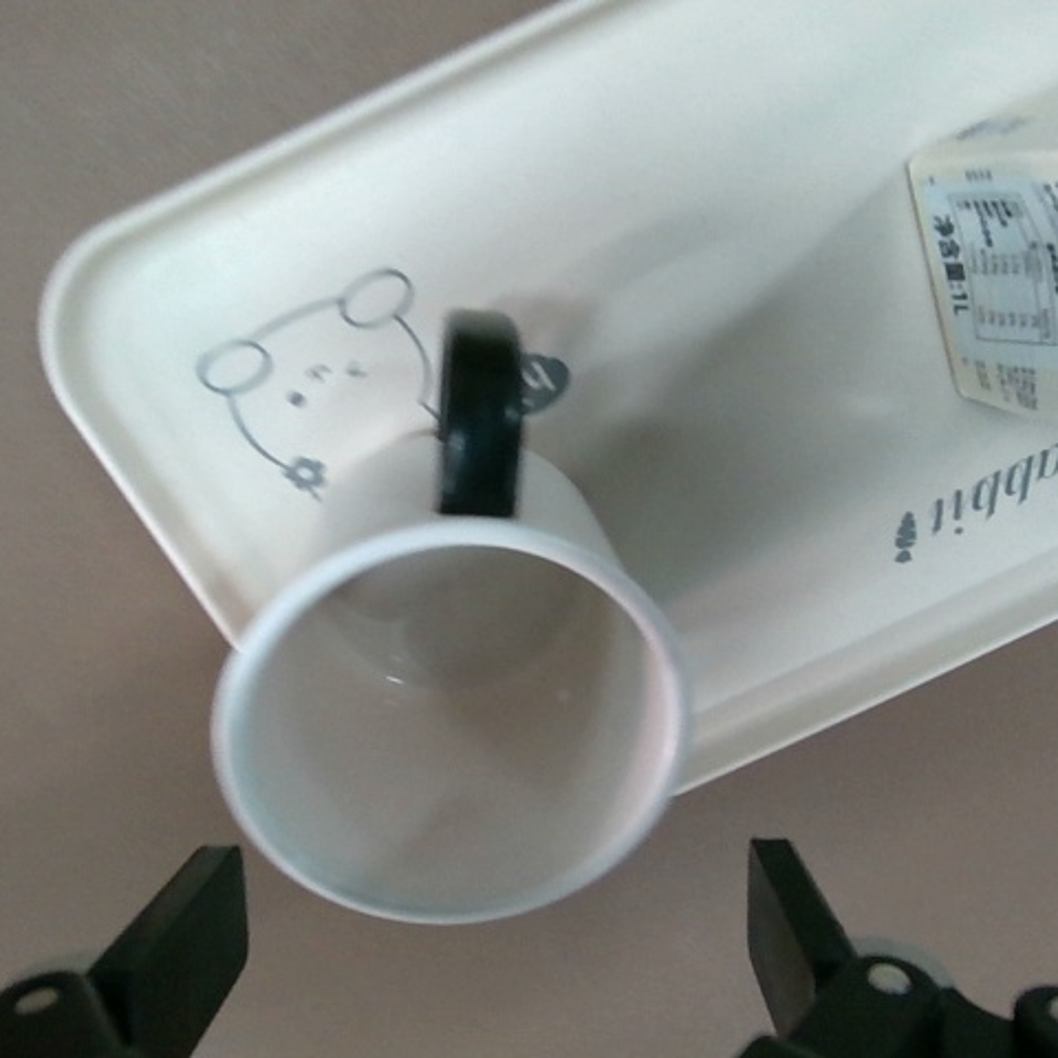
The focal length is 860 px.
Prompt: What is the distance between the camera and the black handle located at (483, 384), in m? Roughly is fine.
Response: 0.16

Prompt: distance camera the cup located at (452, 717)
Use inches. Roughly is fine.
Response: 10

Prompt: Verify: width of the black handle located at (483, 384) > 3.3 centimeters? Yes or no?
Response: No.

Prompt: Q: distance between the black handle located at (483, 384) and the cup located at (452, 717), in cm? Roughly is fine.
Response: 12

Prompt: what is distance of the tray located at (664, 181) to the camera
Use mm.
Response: 220

